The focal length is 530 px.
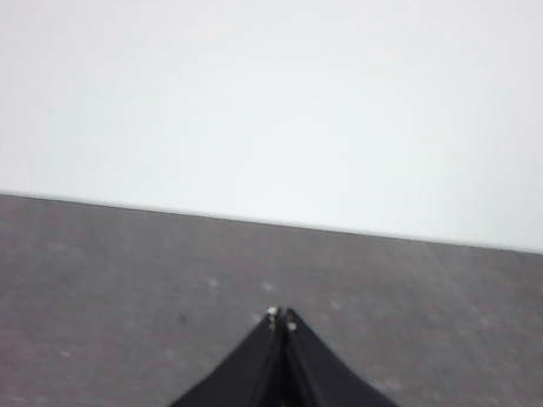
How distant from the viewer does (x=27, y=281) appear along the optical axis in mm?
556

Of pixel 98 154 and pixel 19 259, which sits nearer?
pixel 19 259

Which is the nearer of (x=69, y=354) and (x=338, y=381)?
(x=338, y=381)

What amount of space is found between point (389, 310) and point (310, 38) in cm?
36.8

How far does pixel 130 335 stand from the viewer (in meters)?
0.50

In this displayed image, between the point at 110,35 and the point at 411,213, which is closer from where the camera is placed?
the point at 110,35

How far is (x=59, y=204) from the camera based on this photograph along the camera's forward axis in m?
0.76

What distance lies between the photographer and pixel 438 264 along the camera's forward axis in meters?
0.76

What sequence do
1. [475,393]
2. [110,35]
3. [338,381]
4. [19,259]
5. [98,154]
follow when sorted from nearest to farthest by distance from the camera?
[338,381], [475,393], [19,259], [110,35], [98,154]

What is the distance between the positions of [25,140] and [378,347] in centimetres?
53.8

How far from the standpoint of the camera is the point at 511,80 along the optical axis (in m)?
0.76

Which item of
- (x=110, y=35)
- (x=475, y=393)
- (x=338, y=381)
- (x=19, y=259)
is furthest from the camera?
(x=110, y=35)

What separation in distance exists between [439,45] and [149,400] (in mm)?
582

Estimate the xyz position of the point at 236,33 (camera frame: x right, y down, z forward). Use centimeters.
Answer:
(-4.5, -22.2, 70.2)

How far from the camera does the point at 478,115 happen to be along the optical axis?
2.528ft

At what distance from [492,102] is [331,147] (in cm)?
23.8

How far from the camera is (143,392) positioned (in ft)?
1.41

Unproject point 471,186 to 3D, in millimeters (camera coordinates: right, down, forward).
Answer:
(306, -26, 813)

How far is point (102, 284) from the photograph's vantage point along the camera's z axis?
573 mm

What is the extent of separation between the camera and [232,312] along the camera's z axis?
559mm

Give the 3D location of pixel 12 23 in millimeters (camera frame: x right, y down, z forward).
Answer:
(-322, -223, 678)

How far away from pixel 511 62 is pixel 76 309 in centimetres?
64.6

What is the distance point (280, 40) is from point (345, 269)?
1.036 ft
